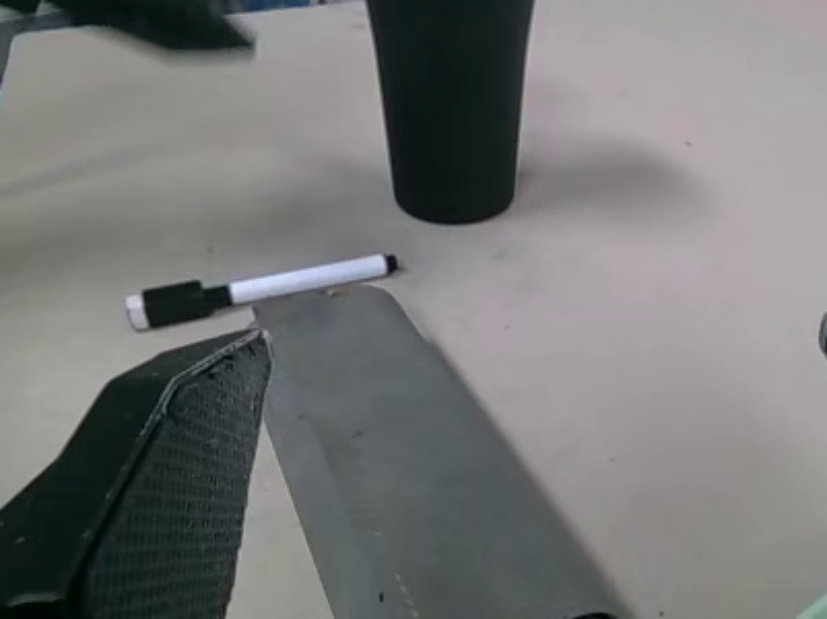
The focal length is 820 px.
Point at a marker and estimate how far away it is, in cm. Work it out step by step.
Position in the image: (174, 304)
Edge pixels: (129, 314), (391, 256)
Size in pixels = sqrt((391 - 129)^2 + (314 - 256)^2) = 268 px
Real size: about 10.8 cm
Depth = focal length * real size / size in pixels = 820 * 10.8 / 268 = 33.0 cm
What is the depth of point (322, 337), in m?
0.282
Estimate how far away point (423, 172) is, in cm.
38.7
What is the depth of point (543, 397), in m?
0.289
